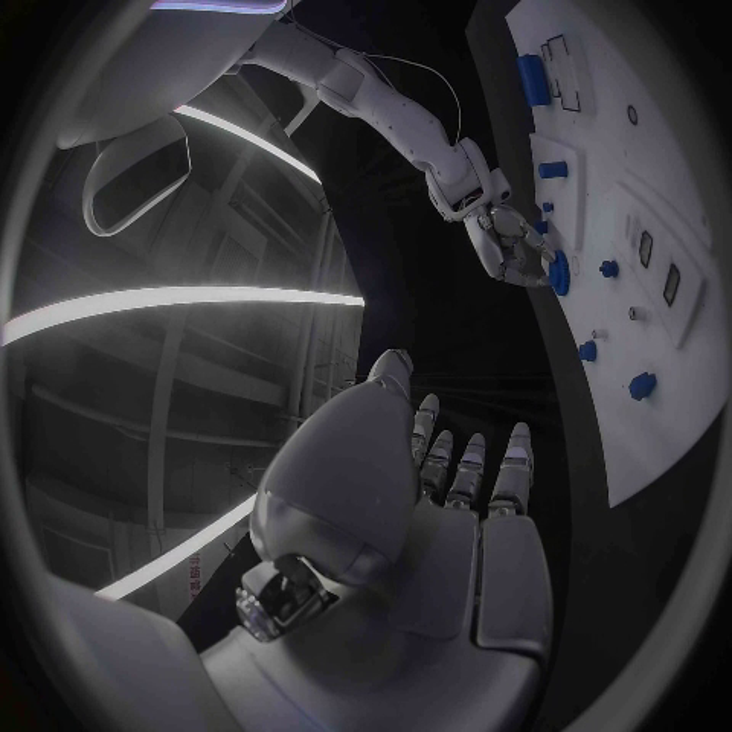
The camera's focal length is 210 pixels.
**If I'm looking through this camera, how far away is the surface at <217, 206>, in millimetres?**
1712 mm

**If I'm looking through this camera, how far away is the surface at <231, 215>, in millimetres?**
1957 mm

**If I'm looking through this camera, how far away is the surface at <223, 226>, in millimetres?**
1903 mm

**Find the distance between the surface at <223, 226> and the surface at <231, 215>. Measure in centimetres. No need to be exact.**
16 cm

